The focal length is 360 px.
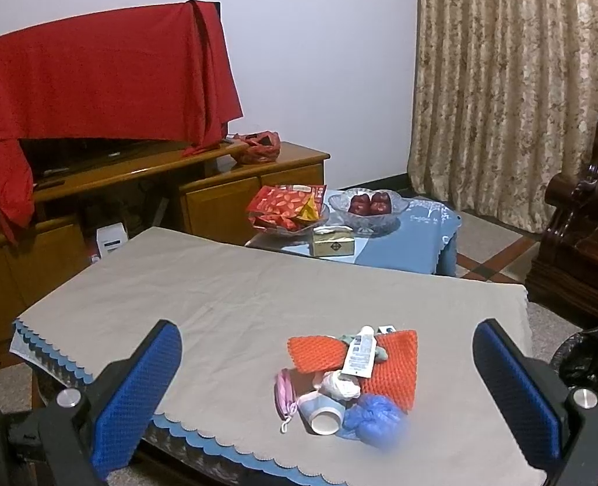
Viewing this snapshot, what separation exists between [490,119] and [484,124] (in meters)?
0.068

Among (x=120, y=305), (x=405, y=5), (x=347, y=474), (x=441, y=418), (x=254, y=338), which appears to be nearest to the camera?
(x=347, y=474)

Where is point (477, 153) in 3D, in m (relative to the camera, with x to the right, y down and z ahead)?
(1.320, -0.660, 2.371)

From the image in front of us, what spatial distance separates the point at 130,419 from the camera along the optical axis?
8.4cm

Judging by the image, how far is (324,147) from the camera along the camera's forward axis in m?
2.427

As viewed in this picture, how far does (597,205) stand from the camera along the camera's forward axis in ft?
4.825

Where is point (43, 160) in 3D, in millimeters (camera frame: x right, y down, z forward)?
(-1202, -362, 1329)

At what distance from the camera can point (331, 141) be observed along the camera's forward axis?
2432mm

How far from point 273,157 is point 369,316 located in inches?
47.91

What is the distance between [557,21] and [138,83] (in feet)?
8.043

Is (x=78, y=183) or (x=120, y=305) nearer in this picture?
(x=120, y=305)

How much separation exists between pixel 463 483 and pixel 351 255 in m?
0.720

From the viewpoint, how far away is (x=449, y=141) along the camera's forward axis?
8.400 feet

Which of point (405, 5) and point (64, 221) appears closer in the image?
point (64, 221)

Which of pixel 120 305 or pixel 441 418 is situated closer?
pixel 441 418

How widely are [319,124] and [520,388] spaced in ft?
7.907

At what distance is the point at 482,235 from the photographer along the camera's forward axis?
2.198m

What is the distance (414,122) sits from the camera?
2.793 meters

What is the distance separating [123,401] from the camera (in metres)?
0.082

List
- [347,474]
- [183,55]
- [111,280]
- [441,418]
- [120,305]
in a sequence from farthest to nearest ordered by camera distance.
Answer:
[183,55] → [111,280] → [120,305] → [441,418] → [347,474]

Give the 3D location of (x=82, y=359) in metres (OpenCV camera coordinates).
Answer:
(-0.487, 0.262, 0.667)

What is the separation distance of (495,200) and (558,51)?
1.198m

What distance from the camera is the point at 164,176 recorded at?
1.605 metres
